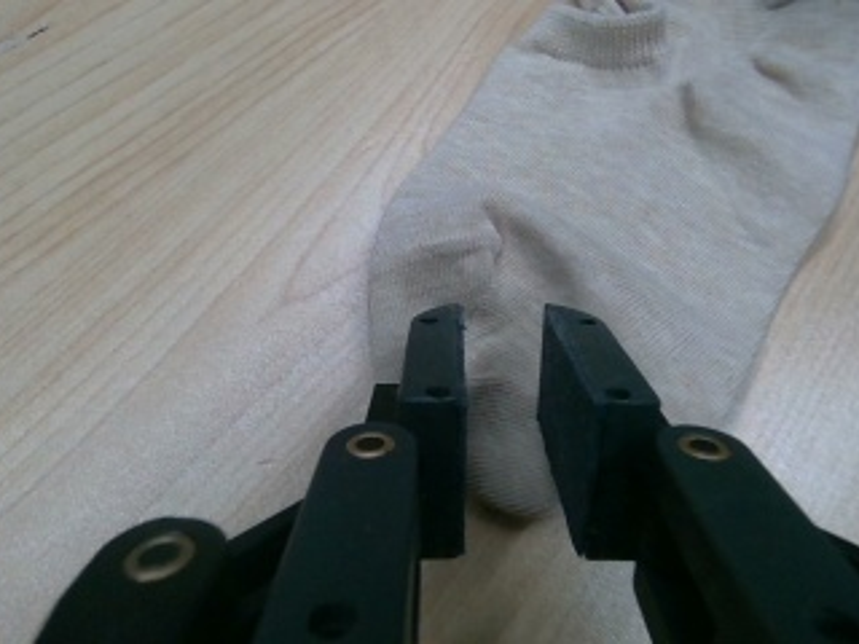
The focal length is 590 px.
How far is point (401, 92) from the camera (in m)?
0.150
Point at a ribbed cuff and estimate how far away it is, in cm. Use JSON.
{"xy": [581, 36], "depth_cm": 14.6}
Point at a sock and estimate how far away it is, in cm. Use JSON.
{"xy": [621, 194], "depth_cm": 13.2}
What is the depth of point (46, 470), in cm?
10.9
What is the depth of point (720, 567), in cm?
5.2
